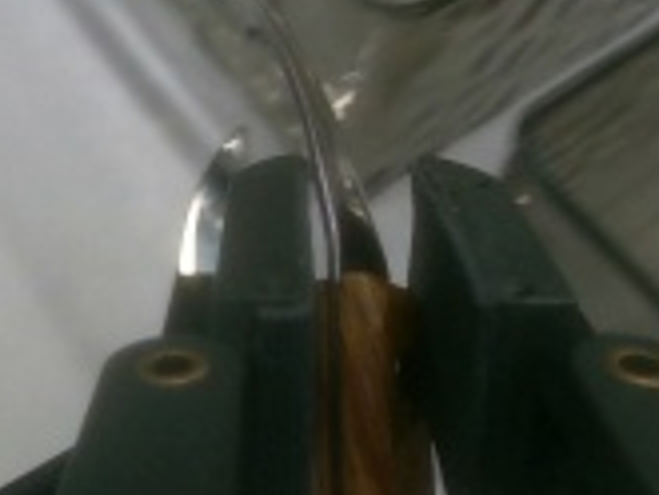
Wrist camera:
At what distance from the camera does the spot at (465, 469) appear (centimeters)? 7.5 centimeters
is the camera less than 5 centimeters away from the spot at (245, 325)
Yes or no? no
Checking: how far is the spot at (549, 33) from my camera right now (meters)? 0.214 meters
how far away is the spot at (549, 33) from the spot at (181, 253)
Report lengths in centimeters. 10.5 centimeters
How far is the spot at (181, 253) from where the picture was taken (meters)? 0.209 meters
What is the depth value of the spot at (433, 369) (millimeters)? 84 millimeters
